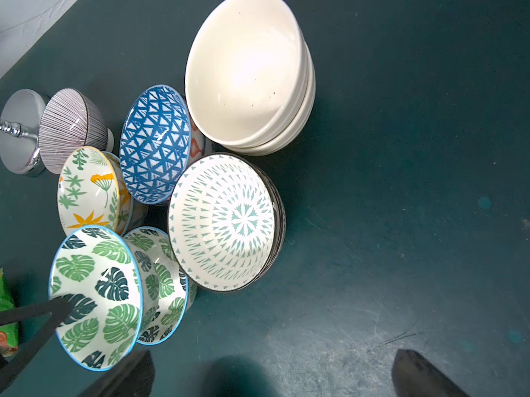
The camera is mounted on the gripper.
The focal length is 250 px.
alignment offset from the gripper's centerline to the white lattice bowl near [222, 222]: left: 4.6 cm, then down: 3.8 cm
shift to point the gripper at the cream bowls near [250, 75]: left: 1.4 cm, then up: 9.9 cm
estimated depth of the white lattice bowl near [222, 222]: 28.6 cm
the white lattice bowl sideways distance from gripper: left: 4.6 cm
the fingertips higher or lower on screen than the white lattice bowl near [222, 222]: lower
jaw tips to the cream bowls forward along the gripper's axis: 23.7 cm
